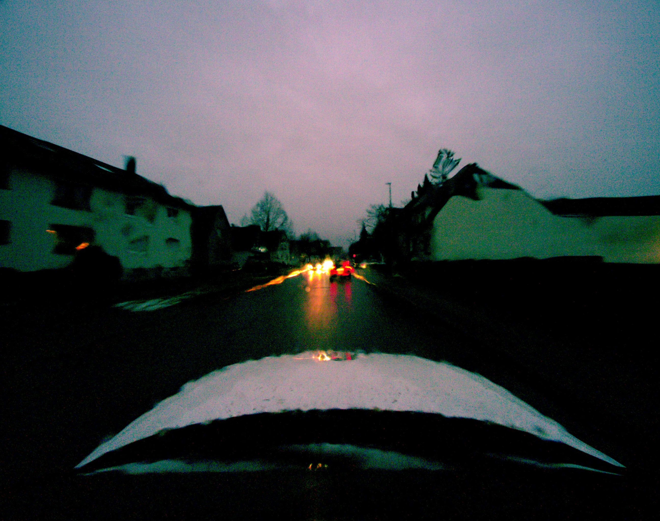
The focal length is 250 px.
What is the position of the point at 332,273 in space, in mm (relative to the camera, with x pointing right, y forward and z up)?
(-148, 20147, -1142)

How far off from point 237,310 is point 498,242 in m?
21.9

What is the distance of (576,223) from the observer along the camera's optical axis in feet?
67.5

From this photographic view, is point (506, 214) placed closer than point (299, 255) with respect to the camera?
Yes

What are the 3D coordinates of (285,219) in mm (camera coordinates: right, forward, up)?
(-6293, 31298, 4972)

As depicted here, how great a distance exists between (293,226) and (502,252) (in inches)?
902

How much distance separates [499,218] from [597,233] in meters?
7.70

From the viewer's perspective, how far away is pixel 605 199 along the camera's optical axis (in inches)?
838

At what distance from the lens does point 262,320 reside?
664cm

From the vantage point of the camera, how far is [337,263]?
795 inches

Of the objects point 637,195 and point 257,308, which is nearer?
point 257,308

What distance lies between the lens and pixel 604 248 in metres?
20.3

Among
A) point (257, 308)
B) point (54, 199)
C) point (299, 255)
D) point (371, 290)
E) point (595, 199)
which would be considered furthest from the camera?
point (299, 255)

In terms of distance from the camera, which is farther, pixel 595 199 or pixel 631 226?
pixel 595 199

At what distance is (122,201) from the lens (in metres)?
18.2

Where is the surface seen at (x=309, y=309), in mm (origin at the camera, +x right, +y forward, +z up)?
(-782, 7805, -1583)

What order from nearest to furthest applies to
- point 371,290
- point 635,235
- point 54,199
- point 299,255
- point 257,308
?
point 257,308, point 371,290, point 54,199, point 635,235, point 299,255

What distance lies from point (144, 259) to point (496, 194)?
29874 mm

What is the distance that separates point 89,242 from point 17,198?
13.2 feet

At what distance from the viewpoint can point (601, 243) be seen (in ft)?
66.8

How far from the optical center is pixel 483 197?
21.4m

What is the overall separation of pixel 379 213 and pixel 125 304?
65.8 ft

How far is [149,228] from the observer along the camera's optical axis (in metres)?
20.4
